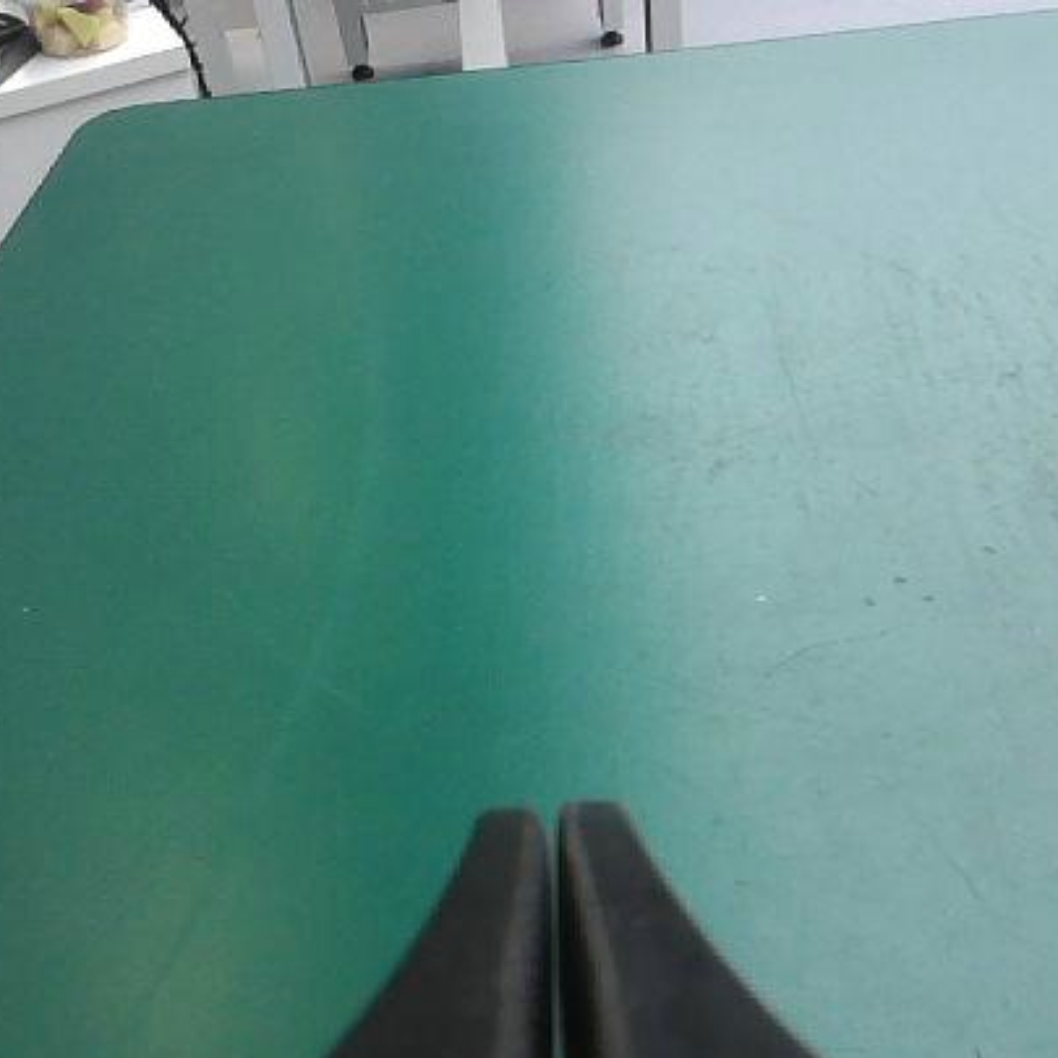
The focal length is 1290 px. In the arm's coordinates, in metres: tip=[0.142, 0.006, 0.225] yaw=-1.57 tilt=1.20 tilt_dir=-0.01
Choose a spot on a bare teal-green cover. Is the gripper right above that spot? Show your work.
Bare teal-green cover: at (573, 445)
Going straight down, the gripper lands: below the image
Error right in the image: about 0.016 m
Error up in the image: about 0.282 m
Image right, in the arm's axes = (cos(yaw), sin(yaw)) = (cos(-1.57), sin(-1.57)) = (0.001, -1.000)
Image up, in the arm's axes = (-sin(yaw), cos(yaw)) = (1.000, 0.001)
Move = error right * image right + error up * image up = 0.016 * (0.001, -1.000) + 0.282 * (1.000, 0.001) = (0.282, -0.016) m
Goal = tip + move = (0.142, 0.006) + (0.282, -0.016) = (0.424, -0.010) m
Length of the move = sqrt(0.282^2 + (-0.016)^2) = 0.282 m
Lined up (within 0.02 m)? 0.282 >= 0.02, so no
